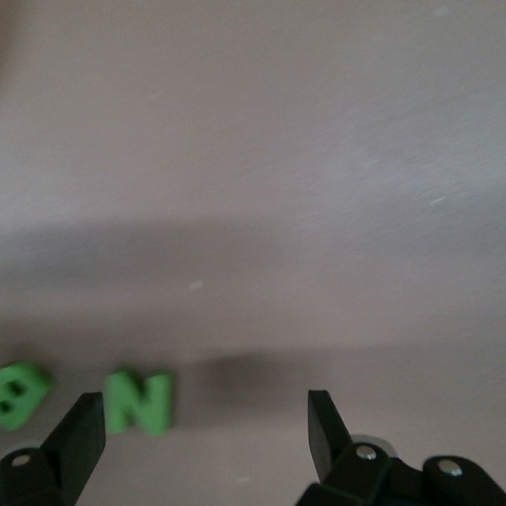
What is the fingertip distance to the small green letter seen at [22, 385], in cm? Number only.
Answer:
10.8
